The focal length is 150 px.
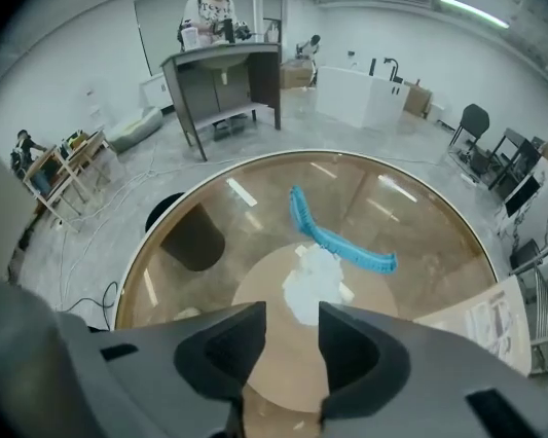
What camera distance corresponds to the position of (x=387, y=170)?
256 millimetres

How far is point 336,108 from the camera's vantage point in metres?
1.450

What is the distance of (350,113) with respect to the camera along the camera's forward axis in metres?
1.366

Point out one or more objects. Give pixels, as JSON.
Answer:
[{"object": "paper", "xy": [314, 275]}]

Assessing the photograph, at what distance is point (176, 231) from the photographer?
8.87 inches

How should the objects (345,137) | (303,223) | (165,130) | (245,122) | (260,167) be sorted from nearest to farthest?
(303,223)
(260,167)
(345,137)
(245,122)
(165,130)

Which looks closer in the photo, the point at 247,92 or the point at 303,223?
the point at 303,223

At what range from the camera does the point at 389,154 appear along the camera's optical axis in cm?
107.4

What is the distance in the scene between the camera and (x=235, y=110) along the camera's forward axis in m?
1.223

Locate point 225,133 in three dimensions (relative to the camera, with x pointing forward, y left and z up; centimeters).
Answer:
(139.2, 47.7, 82.9)

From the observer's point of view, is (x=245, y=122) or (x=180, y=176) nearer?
(x=180, y=176)

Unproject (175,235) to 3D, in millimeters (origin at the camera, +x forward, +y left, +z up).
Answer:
(224, 155, -25)

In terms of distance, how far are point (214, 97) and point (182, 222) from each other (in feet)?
4.857

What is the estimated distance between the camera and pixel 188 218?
0.780ft

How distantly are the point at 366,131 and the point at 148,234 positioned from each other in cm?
189.1

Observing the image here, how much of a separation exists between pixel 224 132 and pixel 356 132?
1304mm

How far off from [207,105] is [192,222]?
4.742ft

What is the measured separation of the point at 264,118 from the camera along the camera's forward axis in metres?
1.564
